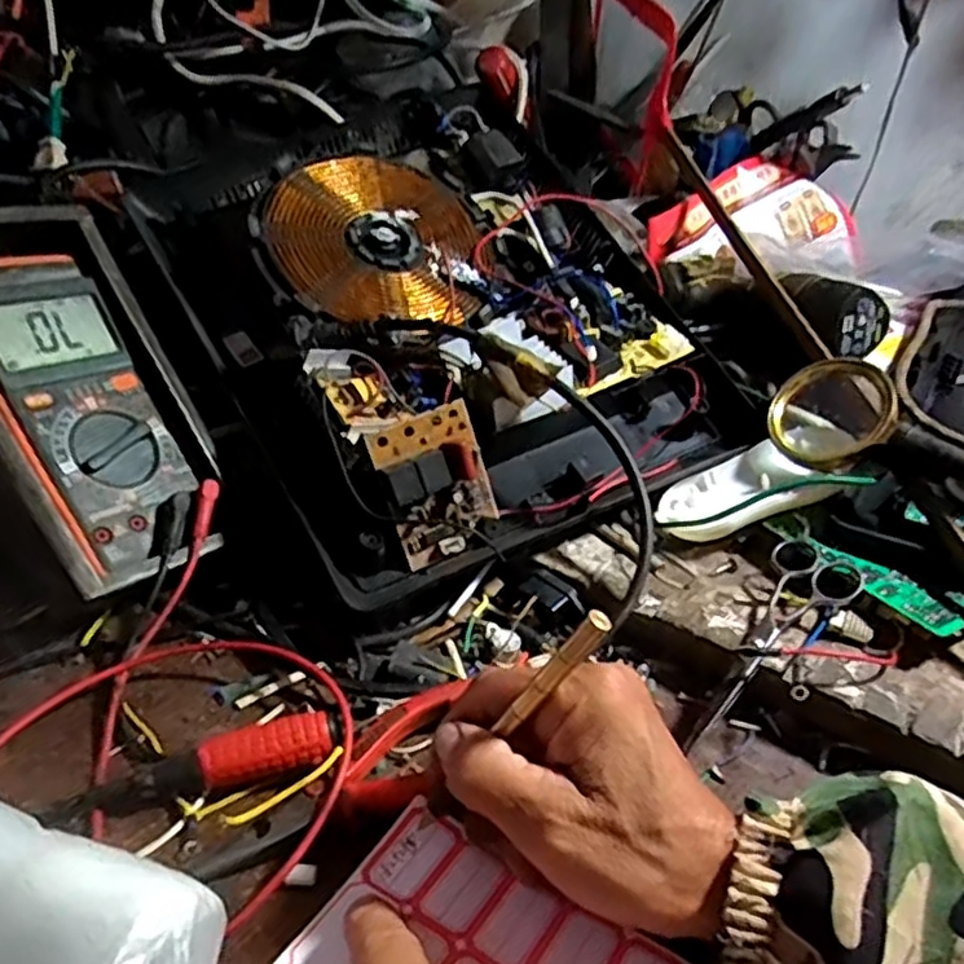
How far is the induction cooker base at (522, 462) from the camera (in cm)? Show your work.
Edge pixels: (313, 129), (527, 558)
Physical size ≈ 29.9 cm
Size in the image = √((527 - 313)² + (558 - 129)²) = 479 px
Focal length ≈ 810 px
Depth = focal length × physical size / size in the image = 810 × 29.9 / 479 = 50.6 cm
